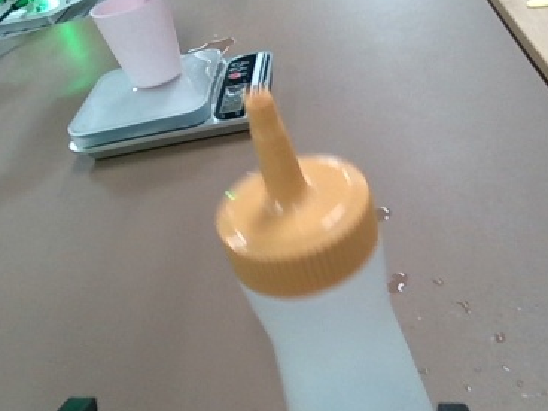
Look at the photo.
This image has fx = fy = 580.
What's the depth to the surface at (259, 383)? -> 335 millimetres
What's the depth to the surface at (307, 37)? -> 701 millimetres
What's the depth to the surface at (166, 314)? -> 399 millimetres
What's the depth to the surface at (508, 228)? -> 375 millimetres
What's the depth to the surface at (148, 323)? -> 397 millimetres
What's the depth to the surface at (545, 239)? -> 359 millimetres
